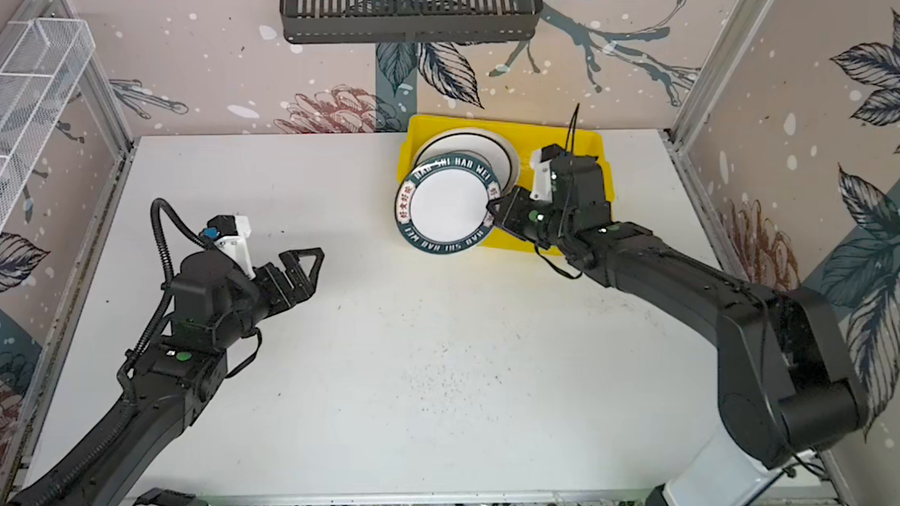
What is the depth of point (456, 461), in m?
0.828
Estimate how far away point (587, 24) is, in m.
1.100
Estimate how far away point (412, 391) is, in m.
0.891
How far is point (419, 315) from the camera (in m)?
0.980
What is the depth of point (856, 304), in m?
0.812
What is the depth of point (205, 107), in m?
1.240
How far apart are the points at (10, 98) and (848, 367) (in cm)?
105.6
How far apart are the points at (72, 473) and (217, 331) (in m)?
0.206
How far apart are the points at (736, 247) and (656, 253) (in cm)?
61.1
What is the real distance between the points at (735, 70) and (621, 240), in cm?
67.0
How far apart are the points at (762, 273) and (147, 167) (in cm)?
119.7
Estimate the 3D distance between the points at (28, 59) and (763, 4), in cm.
123.7
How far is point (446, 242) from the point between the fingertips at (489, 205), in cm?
9.2
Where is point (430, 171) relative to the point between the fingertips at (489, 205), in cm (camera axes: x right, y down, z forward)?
-8.8, -5.6, 6.6
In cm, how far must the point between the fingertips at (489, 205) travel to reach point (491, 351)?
23.4
